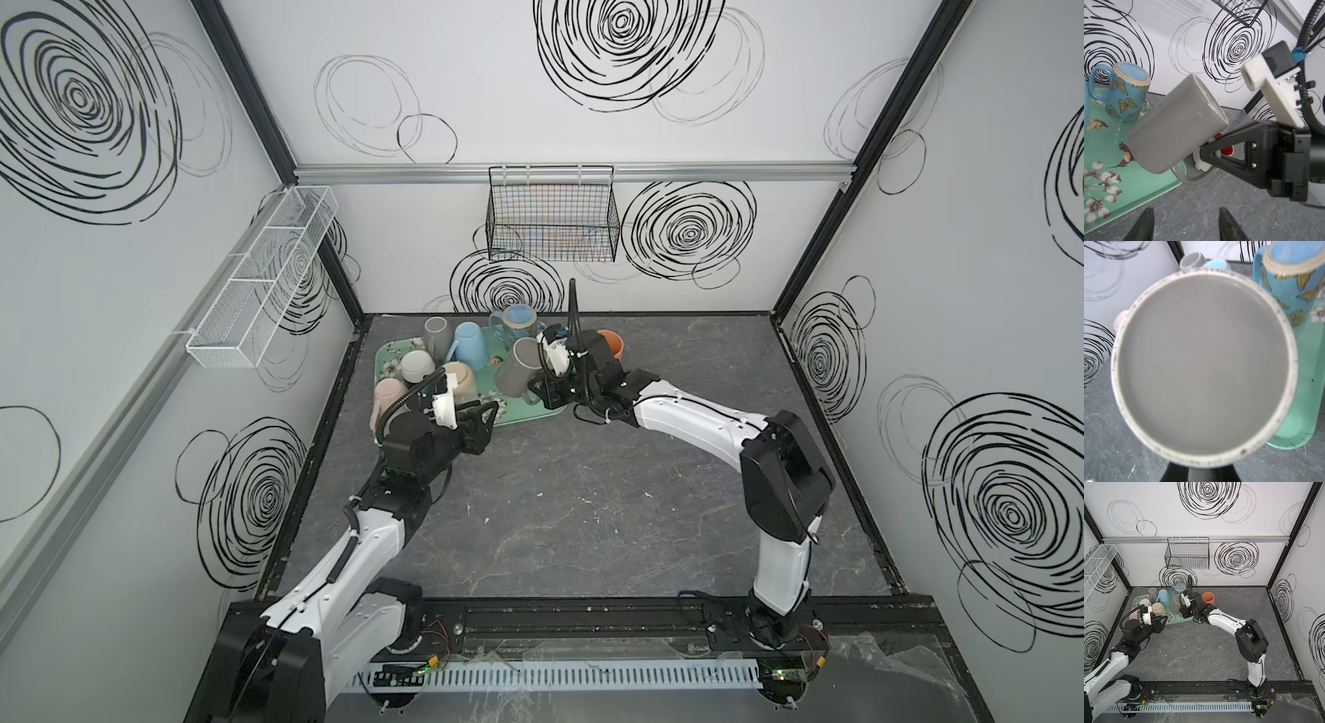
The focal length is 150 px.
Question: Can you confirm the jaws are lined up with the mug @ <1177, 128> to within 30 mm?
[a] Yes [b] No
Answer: [a]

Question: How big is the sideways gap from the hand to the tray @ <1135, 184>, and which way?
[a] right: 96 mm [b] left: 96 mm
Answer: [b]

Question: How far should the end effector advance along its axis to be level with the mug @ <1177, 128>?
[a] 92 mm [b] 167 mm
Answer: [a]

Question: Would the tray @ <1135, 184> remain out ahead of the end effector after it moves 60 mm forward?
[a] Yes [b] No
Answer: [a]

